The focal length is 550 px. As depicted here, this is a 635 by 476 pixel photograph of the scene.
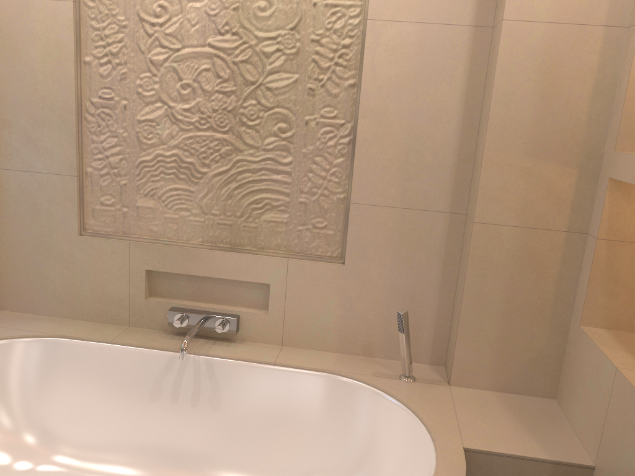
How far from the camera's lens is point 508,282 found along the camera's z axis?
6.13 feet

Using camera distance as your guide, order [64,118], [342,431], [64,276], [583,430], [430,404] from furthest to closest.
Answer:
[64,276], [64,118], [342,431], [430,404], [583,430]

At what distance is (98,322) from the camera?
89.5 inches

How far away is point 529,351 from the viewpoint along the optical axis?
1.91m

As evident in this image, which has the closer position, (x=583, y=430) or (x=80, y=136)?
(x=583, y=430)

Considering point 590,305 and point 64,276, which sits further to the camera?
point 64,276

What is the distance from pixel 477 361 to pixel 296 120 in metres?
1.08

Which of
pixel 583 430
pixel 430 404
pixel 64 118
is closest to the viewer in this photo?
pixel 583 430

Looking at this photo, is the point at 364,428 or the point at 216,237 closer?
the point at 364,428

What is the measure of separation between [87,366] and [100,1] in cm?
137

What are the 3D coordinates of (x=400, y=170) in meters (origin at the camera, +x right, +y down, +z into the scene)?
(0.30, -0.24, 1.98)

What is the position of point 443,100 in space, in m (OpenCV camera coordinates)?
(0.44, -0.48, 1.91)

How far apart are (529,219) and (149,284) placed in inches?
58.0

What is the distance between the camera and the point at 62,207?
2.18m

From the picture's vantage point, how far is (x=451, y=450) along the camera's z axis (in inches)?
62.4

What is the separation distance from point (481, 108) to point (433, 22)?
332mm

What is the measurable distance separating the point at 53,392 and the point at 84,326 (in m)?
0.27

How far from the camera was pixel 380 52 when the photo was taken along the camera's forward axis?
1903mm

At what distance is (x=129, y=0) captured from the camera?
6.56ft

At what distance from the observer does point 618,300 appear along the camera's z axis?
1761 millimetres

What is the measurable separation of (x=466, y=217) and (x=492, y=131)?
347mm

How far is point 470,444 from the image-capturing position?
1627mm

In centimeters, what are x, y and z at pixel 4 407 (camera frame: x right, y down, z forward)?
(-117, 63, 205)
